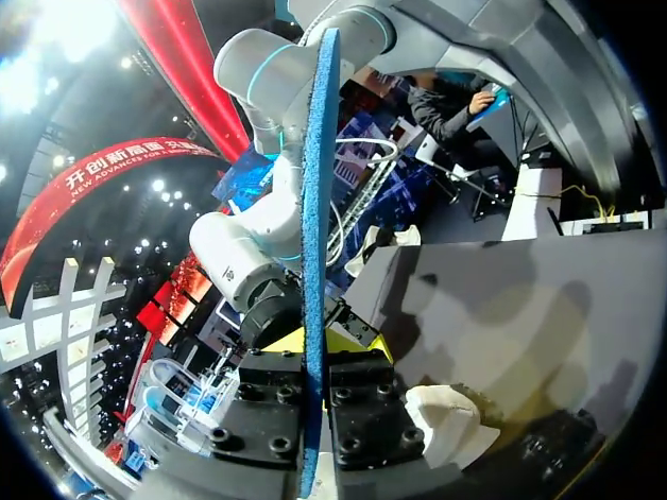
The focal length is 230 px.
depth to pixel <469, 362> (meters):
0.24
pixel <211, 145> farther than pixel <210, 98> by (meters):
1.34
distant one of pixel <413, 277>, pixel <357, 409>:
pixel <413, 277>
pixel <217, 328> distance to camera (meters):
5.48
distance from pixel <211, 145> to pixel <217, 328> (meters):
4.93
depth at pixel <148, 305> (meters):
4.89
spatial distance pixel <148, 305> to pixel <469, 362> (meters):
7.53
